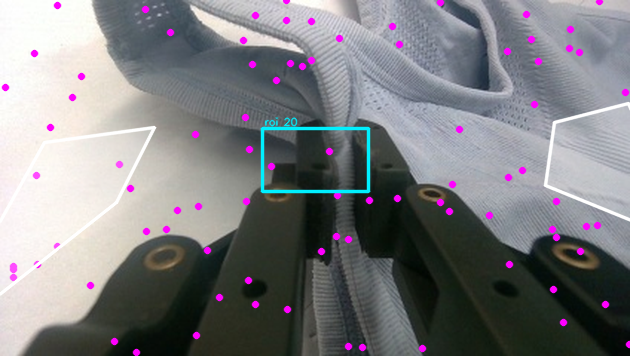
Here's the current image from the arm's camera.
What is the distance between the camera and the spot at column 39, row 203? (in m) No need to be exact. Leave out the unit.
0.11

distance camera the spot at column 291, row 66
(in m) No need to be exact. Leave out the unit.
0.11

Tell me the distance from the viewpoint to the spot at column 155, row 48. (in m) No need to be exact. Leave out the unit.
0.12

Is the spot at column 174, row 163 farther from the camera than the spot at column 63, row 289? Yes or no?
yes

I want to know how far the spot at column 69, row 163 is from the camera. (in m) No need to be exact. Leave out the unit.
0.12

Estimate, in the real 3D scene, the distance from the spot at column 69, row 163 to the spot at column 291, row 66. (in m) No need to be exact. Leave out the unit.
0.09

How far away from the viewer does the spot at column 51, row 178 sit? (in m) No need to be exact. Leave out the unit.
0.12

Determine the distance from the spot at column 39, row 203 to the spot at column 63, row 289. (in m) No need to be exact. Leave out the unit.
0.03

